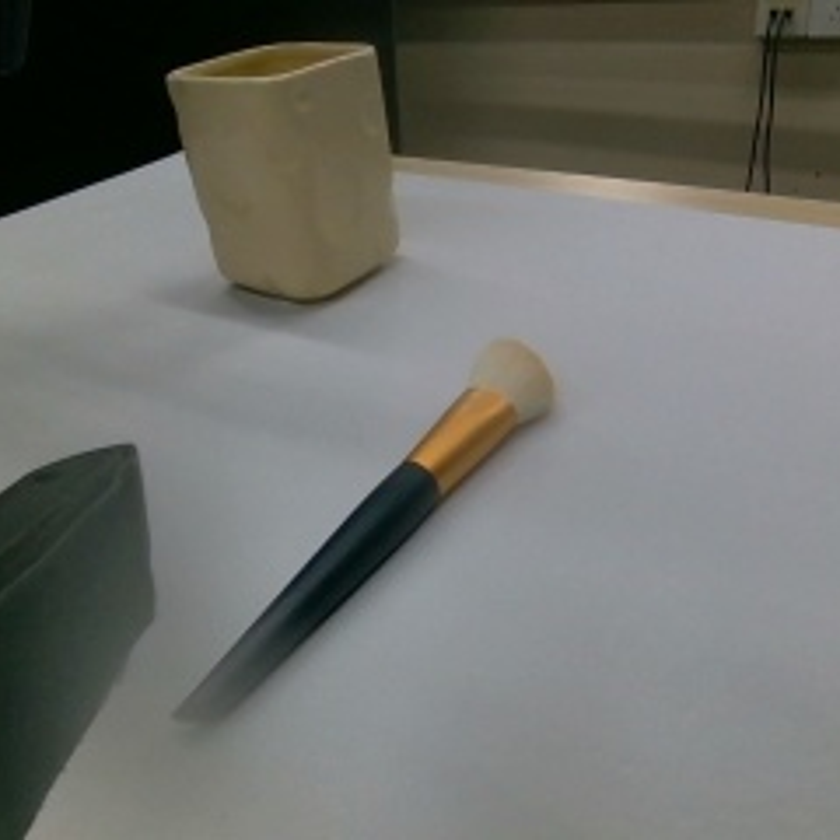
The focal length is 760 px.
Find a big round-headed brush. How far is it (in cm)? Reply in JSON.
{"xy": [505, 397], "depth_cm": 27.1}
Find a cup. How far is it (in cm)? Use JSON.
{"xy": [281, 110], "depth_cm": 32.7}
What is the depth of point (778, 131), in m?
1.371
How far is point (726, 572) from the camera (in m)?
0.213
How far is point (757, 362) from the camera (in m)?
0.301
